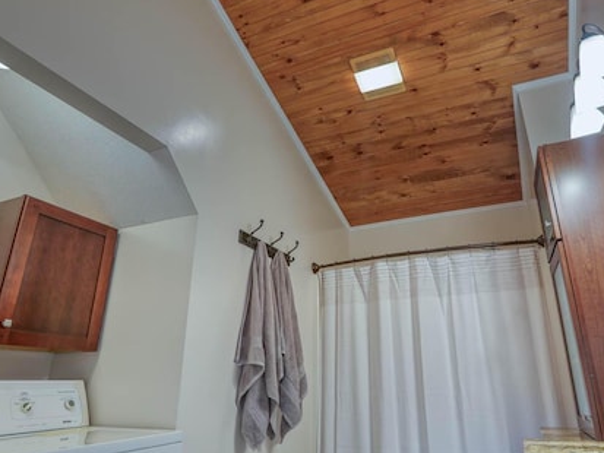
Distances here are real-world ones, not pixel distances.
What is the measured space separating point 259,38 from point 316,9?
1.18 ft

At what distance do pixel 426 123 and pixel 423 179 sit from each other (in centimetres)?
45

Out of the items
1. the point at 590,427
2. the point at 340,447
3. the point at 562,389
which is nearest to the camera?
the point at 590,427

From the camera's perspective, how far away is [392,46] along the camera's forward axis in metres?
2.12

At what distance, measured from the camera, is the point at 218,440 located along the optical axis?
175 centimetres

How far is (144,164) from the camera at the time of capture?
180 centimetres

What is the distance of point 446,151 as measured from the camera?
2530 millimetres

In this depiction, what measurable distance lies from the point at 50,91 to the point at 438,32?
67.1 inches

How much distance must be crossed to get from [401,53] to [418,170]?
808mm

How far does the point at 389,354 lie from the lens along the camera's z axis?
243 centimetres

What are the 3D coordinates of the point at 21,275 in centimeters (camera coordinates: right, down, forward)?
(-104, 18, 163)

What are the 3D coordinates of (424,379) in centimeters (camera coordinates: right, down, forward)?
(69, 85, 231)

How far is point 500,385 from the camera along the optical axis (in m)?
2.15

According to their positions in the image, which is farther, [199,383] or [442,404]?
[442,404]

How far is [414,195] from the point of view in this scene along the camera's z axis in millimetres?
2869

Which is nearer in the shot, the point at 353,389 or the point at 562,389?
the point at 562,389

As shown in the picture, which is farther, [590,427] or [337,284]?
[337,284]

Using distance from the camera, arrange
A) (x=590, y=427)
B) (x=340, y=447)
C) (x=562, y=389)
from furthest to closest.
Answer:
(x=340, y=447) > (x=562, y=389) > (x=590, y=427)

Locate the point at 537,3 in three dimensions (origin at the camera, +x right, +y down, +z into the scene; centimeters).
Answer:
(109, -103, 185)

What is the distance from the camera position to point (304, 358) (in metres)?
2.51

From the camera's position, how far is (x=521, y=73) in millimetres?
2097

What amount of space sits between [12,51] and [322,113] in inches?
62.8

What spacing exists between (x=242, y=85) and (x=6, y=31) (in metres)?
1.21
